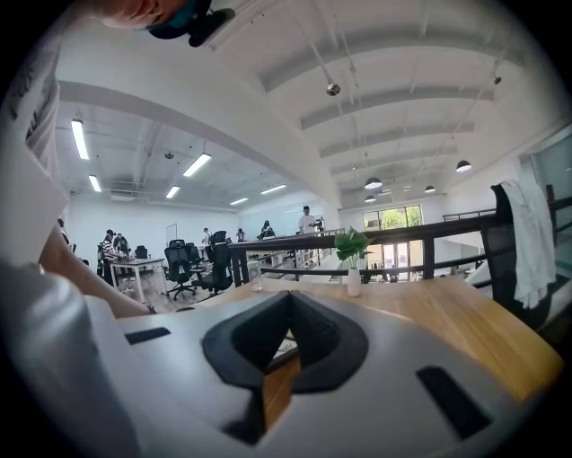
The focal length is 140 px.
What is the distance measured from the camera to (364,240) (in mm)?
466

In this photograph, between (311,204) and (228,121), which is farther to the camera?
(311,204)

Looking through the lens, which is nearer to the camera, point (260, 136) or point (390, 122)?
point (260, 136)

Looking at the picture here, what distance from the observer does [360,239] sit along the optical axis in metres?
0.464

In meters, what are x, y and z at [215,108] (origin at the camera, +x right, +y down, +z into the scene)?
(-0.758, -1.283, 1.059)

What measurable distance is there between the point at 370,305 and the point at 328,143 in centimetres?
444.8

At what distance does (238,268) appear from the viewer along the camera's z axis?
1266mm

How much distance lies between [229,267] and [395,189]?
6.595 m

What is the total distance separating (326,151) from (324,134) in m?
0.785

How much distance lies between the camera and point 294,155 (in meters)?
2.565

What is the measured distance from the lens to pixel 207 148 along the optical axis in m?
2.924

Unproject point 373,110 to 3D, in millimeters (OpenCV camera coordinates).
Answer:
(2006, -2750, 2162)

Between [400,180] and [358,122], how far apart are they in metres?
3.723

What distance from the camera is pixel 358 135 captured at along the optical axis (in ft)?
10.299

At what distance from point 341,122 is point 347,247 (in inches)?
146.96

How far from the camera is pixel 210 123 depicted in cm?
102.6

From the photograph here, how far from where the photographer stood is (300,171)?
2.704 meters

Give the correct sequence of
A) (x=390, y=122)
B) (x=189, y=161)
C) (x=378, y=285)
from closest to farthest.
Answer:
1. (x=378, y=285)
2. (x=390, y=122)
3. (x=189, y=161)

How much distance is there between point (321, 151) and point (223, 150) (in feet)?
9.871

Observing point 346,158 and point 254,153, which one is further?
point 346,158

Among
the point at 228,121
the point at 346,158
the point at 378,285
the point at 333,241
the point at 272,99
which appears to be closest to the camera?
the point at 378,285

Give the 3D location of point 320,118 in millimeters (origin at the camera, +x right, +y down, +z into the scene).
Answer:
(797, -2623, 2607)

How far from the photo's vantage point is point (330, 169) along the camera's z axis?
16.226 ft
